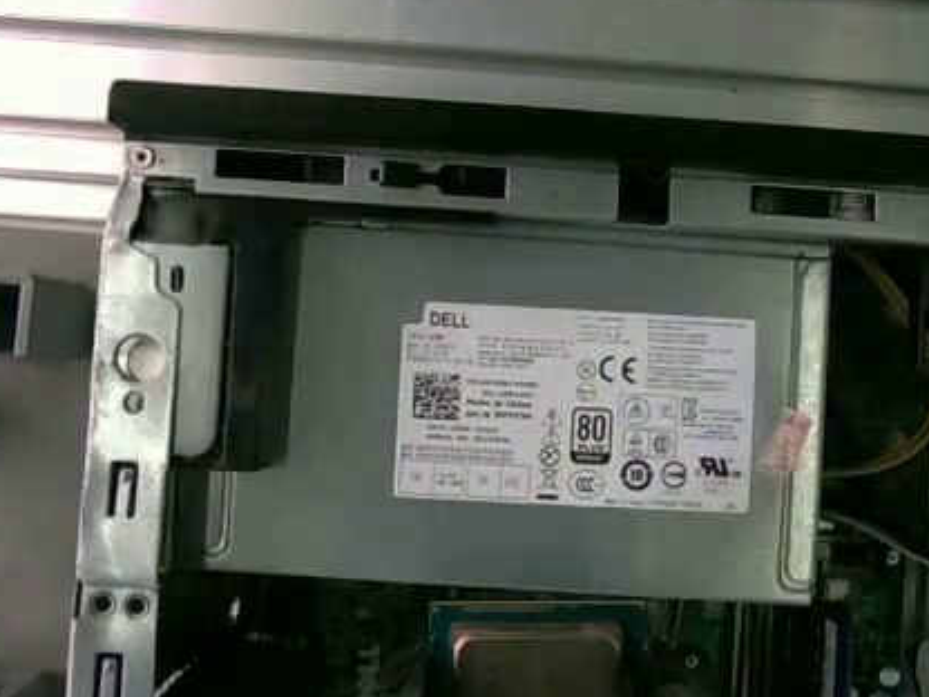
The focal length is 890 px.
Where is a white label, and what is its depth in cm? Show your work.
Position in the image: (588, 407)
Edge pixels: (401, 399), (751, 415)
Span in pixels = √((751 - 401)² + (415 - 399)²) = 350 px
Physical span ≈ 7.7 cm
Depth = focal length · physical span / span in pixels = 890 · 7.7 / 350 = 19.6 cm
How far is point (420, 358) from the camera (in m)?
0.193
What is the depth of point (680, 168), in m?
0.184
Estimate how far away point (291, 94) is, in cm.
17.9
